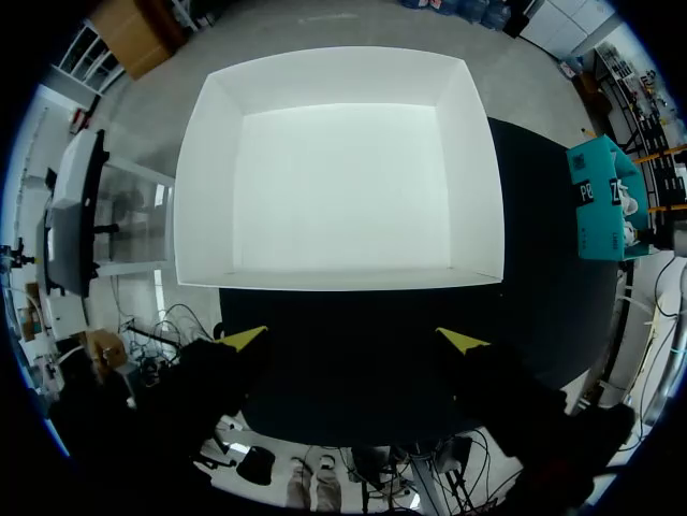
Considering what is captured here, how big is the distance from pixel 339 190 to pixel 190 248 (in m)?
0.24

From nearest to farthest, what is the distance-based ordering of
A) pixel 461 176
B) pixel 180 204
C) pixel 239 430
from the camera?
pixel 180 204, pixel 461 176, pixel 239 430

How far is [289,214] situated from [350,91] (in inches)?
9.38

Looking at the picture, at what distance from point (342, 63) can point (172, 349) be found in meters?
1.73

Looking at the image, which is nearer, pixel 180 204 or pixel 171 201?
pixel 180 204

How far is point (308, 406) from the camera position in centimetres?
35.9

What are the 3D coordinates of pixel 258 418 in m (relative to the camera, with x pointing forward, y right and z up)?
(0.363, -0.194, -0.356)

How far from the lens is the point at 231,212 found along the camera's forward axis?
34.2 cm

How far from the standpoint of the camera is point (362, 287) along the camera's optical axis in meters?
0.22

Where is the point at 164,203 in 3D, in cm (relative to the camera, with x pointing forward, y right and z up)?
(118.5, -129.9, 35.2)

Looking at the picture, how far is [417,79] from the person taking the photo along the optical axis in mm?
274

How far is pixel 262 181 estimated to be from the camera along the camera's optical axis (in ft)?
1.14

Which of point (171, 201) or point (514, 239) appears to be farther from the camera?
point (171, 201)

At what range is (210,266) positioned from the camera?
28.1 cm

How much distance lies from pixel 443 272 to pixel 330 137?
0.923 ft

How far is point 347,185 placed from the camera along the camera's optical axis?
34.7 cm

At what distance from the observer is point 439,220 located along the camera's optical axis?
347mm

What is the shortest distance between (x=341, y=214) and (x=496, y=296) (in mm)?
317

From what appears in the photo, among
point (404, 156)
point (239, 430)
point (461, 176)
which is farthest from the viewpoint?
point (239, 430)

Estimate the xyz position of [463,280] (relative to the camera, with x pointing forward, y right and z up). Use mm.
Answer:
(230, 129, -30)

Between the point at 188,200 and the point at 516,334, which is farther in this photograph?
the point at 516,334

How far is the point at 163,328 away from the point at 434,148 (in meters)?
1.84

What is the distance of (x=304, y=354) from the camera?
35.6 centimetres
